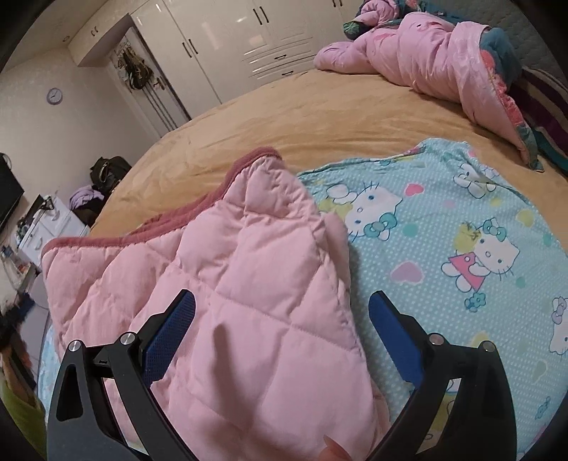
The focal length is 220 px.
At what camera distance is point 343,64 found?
81.4cm

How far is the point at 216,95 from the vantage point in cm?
195.1

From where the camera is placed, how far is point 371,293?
0.206 meters

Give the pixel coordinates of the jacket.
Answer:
(230,283)

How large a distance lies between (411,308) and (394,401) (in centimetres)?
9.3

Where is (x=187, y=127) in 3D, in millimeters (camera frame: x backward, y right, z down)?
(-1175, -597, -668)

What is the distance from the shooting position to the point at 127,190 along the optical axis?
0.824 meters

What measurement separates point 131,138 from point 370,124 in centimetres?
312.9

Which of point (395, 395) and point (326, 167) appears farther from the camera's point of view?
point (326, 167)

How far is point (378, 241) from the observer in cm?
24.0

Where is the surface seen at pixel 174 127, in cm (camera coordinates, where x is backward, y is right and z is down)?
(-251.7, -150.7, -147.6)

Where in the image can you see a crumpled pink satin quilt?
(443, 60)

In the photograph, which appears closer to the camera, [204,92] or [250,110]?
[250,110]

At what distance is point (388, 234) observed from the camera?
240mm

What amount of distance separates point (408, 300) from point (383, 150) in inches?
11.05

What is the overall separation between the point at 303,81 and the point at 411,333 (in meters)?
1.251

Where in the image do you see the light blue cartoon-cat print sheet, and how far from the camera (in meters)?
(461,231), 0.199 meters

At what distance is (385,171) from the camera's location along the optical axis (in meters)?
0.308

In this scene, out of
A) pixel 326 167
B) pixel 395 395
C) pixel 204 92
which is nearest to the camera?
pixel 395 395

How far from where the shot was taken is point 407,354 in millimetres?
64
